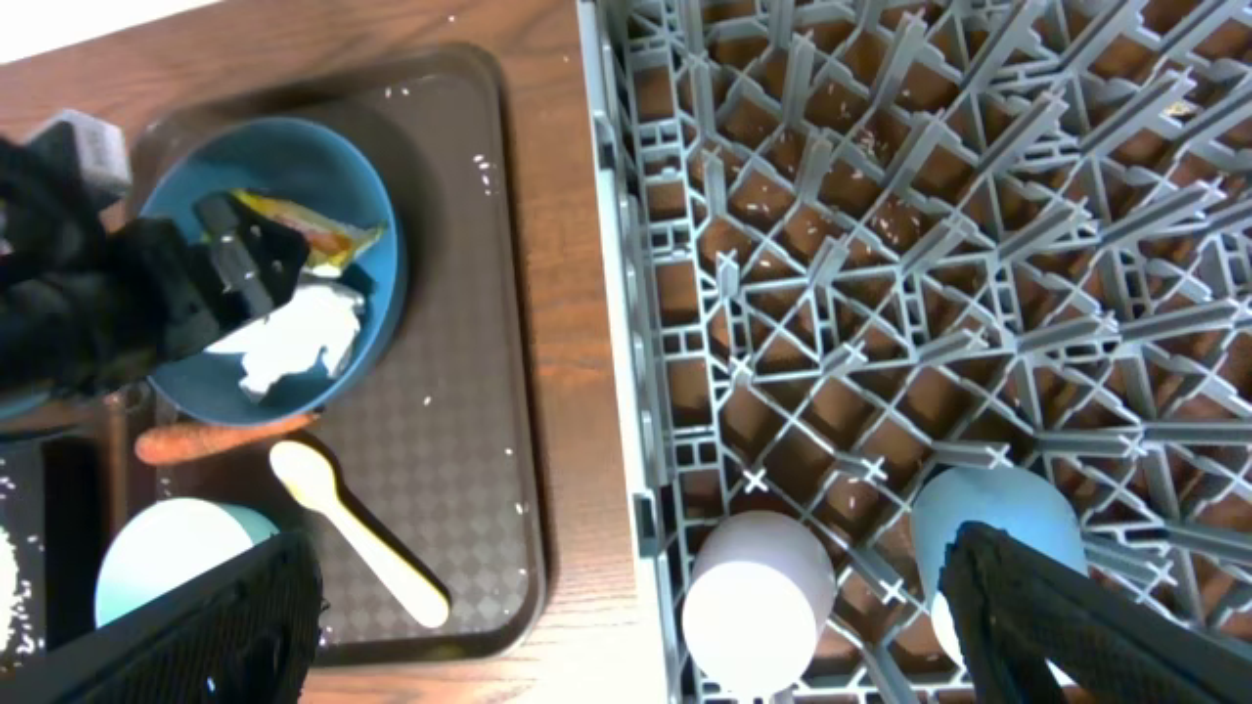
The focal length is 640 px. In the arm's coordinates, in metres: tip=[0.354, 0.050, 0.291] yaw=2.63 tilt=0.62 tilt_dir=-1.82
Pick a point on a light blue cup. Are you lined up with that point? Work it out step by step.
Light blue cup: pixel (188, 534)
Going straight down, the gripper lands at: (710, 488)
Offset right in the image ≈ -0.335 m
Offset up in the image ≈ -0.036 m
Image right, in the arm's axes = (cos(yaw), sin(yaw)) = (cos(2.63), sin(2.63)) = (-0.872, 0.490)
Image up, in the arm's axes = (-sin(yaw), cos(yaw)) = (-0.490, -0.872)
Move = offset right * image right + offset up * image up = -0.335 * (-0.872, 0.490) + (-0.036) * (-0.490, -0.872) = (0.310, -0.133) m
Target = tip + move = (0.354, 0.050) + (0.310, -0.133) = (0.664, -0.083) m
Distance to move = sqrt(0.310^2 + (-0.133)^2) = 0.337 m
Lined up (within 0.02 m)? 0.337 >= 0.02, so no
